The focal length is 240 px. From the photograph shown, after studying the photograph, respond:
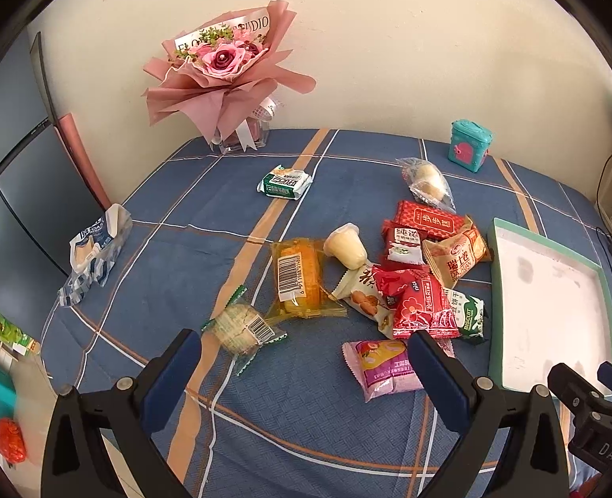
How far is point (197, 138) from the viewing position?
0.631 meters

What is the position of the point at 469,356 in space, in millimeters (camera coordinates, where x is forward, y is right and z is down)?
(187, 165, 105)

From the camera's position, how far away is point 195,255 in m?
0.312

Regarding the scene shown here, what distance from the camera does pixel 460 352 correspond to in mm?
192

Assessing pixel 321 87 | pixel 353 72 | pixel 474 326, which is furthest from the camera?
pixel 321 87

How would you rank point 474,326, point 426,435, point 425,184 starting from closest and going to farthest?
point 426,435 < point 474,326 < point 425,184

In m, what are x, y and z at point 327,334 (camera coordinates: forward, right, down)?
(0.227, 0.021, 0.083)

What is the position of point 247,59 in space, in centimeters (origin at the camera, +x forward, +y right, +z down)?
(30.8, -9.5, -31.8)

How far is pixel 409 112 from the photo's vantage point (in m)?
0.479

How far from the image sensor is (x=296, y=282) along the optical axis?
0.696ft

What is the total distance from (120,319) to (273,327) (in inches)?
8.93

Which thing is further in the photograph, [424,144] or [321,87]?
[321,87]

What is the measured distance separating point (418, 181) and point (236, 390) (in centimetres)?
33.4

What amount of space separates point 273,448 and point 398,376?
0.404 feet

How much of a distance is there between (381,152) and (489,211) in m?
0.231

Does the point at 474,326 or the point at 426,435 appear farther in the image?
the point at 474,326

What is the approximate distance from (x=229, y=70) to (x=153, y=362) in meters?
0.426

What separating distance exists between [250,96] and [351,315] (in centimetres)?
38.0

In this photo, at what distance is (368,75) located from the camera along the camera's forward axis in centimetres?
44.7

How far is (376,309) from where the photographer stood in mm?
220

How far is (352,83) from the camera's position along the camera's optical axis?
1.553 ft

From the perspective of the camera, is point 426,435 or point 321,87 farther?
point 321,87

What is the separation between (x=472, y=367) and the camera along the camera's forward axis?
0.586 feet
